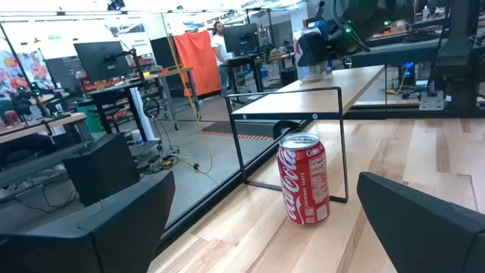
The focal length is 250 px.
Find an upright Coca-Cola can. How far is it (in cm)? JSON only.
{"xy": [305, 177], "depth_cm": 31.5}
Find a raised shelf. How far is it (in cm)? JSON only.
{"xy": [303, 98], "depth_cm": 42.3}
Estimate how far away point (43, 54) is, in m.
3.71
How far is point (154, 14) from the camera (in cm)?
457.4
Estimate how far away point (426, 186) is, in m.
0.38
